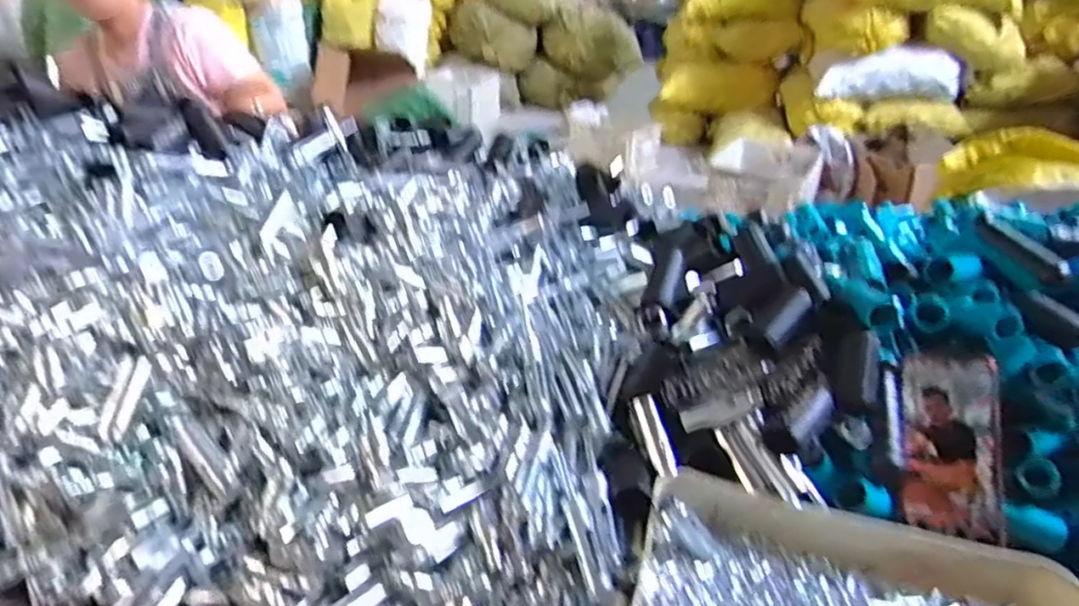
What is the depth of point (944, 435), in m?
0.557
